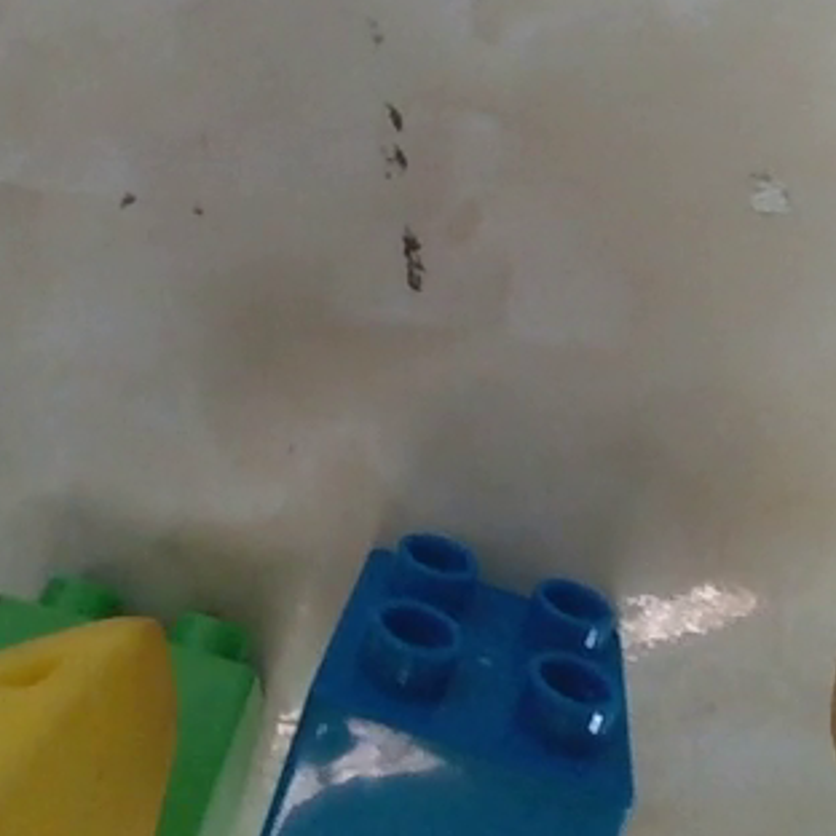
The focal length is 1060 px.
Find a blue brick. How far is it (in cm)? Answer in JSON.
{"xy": [459, 719], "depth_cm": 10.2}
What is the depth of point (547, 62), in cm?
11.5
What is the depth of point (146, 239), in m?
0.121
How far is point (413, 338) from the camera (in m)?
0.121
